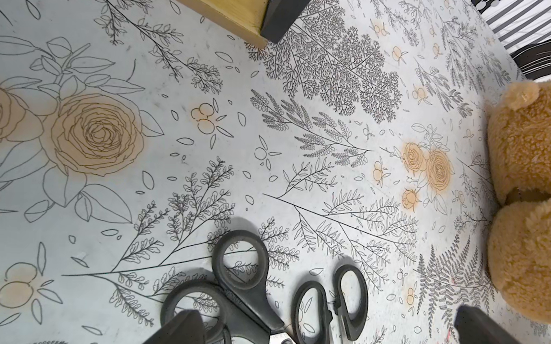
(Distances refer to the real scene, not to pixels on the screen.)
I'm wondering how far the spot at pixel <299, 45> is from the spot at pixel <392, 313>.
22cm
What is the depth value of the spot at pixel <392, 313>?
22cm
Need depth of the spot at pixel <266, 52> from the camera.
20cm
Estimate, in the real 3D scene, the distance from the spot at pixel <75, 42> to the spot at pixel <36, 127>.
4cm
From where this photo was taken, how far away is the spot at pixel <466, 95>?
30cm
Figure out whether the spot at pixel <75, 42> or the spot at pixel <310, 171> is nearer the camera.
the spot at pixel <75, 42>
